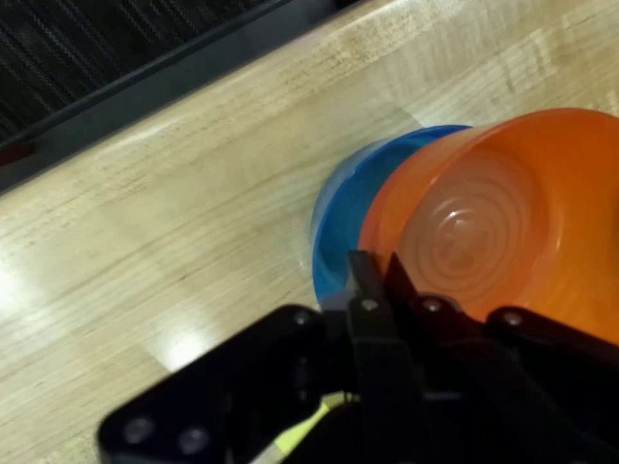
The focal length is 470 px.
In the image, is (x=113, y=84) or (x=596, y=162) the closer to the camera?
(x=596, y=162)

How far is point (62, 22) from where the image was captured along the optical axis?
0.964m

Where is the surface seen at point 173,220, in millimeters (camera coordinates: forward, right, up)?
(234, -68, 6)

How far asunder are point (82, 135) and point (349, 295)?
106.9 centimetres

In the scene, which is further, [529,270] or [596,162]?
[529,270]

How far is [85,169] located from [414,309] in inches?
6.56

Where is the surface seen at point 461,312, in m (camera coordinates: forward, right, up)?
(0.127, 0.040, -0.021)

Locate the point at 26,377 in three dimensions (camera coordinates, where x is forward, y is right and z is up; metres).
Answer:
(0.239, -0.147, -0.075)

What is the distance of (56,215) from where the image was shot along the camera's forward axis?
218 millimetres

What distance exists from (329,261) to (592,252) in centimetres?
10.9

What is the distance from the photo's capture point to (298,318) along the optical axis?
11.7cm

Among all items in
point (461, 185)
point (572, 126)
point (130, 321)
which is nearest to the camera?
point (572, 126)

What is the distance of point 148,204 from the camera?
0.228 m

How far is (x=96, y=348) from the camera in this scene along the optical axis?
0.245m

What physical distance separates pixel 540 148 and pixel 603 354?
0.335 ft

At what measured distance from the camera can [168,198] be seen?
0.753 feet

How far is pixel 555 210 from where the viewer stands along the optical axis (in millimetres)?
207

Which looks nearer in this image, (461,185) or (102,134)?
(461,185)

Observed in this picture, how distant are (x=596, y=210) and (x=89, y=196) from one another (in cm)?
22.0

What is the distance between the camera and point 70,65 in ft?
3.262

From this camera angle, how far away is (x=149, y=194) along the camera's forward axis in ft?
0.743

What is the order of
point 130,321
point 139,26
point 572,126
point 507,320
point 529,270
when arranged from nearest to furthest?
point 507,320
point 572,126
point 529,270
point 130,321
point 139,26

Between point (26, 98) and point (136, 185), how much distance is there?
96.6 centimetres
